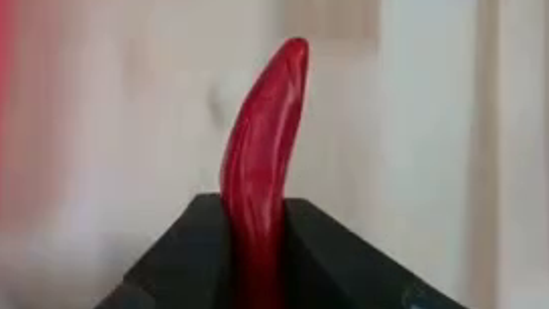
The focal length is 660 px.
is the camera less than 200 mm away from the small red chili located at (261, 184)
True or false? true
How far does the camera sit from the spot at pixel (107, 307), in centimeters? 6.9 cm
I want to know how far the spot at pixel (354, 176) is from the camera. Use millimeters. 233 mm
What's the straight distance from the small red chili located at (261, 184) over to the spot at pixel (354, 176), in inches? 5.3 in
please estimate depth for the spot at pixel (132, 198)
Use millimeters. 222 mm
